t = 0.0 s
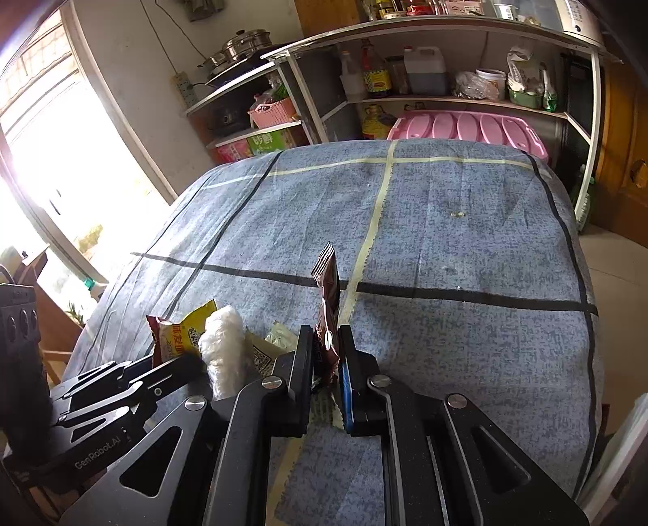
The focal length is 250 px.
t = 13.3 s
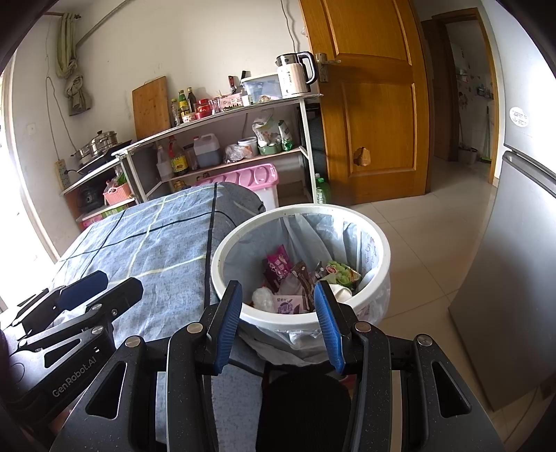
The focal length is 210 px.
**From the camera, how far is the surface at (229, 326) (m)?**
approximately 0.088m

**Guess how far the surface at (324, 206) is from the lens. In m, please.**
approximately 0.365m

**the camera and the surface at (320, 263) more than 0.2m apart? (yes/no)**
yes

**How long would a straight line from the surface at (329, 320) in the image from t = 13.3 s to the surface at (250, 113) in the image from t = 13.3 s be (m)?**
approximately 1.516m

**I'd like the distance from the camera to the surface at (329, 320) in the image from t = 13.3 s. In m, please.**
approximately 0.085m

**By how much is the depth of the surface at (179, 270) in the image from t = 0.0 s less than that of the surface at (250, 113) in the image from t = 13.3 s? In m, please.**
1.063m

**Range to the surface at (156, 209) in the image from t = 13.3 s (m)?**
approximately 0.523m

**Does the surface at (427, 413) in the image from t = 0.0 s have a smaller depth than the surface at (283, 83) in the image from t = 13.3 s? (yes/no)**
yes

